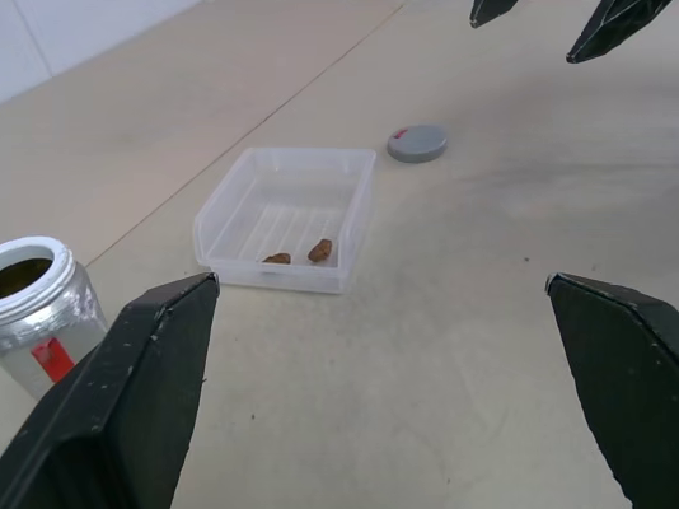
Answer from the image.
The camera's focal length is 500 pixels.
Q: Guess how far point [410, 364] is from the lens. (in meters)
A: 0.262
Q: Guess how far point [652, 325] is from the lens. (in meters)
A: 0.072
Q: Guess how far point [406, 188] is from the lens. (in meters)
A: 0.386
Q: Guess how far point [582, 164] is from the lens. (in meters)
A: 0.381
